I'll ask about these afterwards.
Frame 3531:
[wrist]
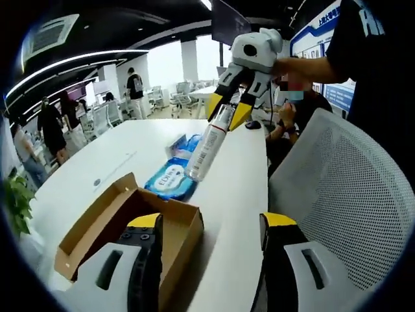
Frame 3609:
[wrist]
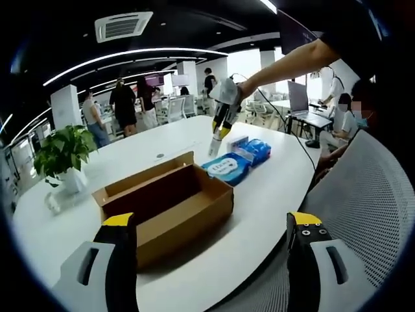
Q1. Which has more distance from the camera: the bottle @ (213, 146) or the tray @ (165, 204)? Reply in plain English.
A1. Checking the tray @ (165, 204) against the bottle @ (213, 146), the farther from the camera turns out to be the bottle.

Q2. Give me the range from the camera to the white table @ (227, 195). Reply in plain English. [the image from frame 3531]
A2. Seen from the camera, the white table @ (227, 195) lies at a depth of 0.36 m.

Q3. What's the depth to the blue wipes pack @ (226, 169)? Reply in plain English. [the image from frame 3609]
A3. The blue wipes pack @ (226, 169) has a depth from the camera of 0.45 m.

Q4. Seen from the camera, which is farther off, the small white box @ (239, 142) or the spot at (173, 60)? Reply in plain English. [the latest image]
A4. Of the small white box @ (239, 142) and the spot at (173, 60), the one sitting further away is the spot at (173, 60).

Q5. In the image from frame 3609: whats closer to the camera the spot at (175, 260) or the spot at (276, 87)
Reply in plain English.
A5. Of the spot at (175, 260) and the spot at (276, 87), nearest the camera position is the spot at (175, 260).

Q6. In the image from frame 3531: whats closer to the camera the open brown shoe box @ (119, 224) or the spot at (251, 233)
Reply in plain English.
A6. Between the open brown shoe box @ (119, 224) and the spot at (251, 233), the one more in the foreground is the open brown shoe box @ (119, 224).

